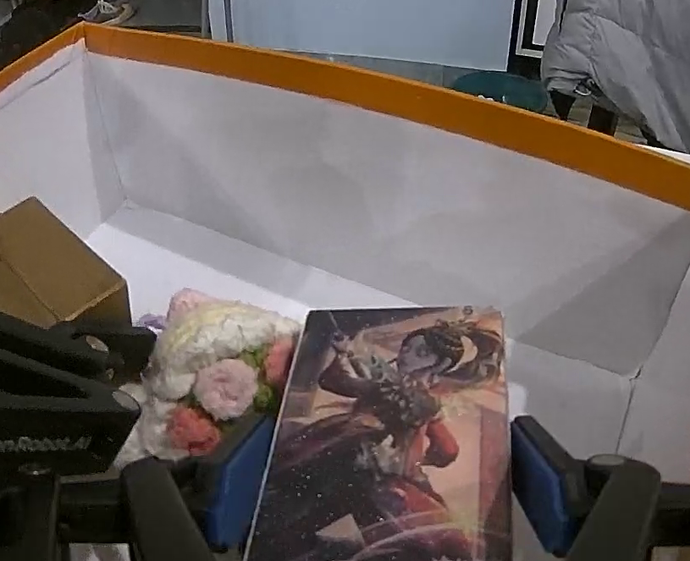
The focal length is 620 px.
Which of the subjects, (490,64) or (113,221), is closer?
(113,221)

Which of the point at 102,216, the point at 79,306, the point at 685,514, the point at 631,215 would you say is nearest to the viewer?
the point at 685,514

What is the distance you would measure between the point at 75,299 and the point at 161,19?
2.454 metres

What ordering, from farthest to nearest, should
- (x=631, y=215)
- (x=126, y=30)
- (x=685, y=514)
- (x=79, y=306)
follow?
1. (x=126, y=30)
2. (x=631, y=215)
3. (x=79, y=306)
4. (x=685, y=514)

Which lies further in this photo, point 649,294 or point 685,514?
point 649,294

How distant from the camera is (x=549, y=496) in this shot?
3.97 inches

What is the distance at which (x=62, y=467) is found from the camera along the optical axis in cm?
12.1

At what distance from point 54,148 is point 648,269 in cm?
27.4

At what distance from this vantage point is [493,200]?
23.0 cm

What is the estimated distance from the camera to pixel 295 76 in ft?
0.777

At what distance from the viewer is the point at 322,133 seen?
0.248 metres

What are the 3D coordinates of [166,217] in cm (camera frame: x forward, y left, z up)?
(33.6, 9.7, 3.4)

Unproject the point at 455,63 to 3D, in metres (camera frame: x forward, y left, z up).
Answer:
(1.779, -0.320, 0.641)

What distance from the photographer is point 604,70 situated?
682mm

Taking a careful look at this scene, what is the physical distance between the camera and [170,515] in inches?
3.09

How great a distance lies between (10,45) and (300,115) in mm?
2269

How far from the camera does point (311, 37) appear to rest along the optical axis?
71.29 inches

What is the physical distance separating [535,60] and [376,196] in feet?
5.554

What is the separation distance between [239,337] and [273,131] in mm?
109

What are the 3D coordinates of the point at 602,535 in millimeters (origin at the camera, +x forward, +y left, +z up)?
(71, -32, -32)

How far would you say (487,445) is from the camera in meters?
0.126

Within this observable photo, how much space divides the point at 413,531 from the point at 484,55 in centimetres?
181.6

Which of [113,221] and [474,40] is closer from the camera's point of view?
[113,221]
